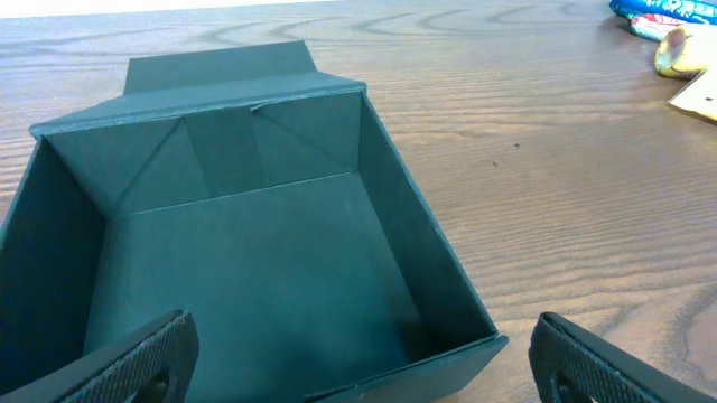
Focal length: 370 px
I want to know how far the surface at <480, 258> is from the camera. Measure in centimeters. Answer in JSON. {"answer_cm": 25.8}
distance the surface at <533, 196> and the surface at <422, 221>
Measure in centimeters. Answer in JSON. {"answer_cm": 15.0}
Give me the depth of the surface at <553, 338>. Measure in centimeters. Answer in JSON. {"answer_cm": 8.5}
Is the distance from the camera to the surface at <165, 69> smaller than the distance from the camera to the surface at <687, 191>? Answer in JSON. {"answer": false}
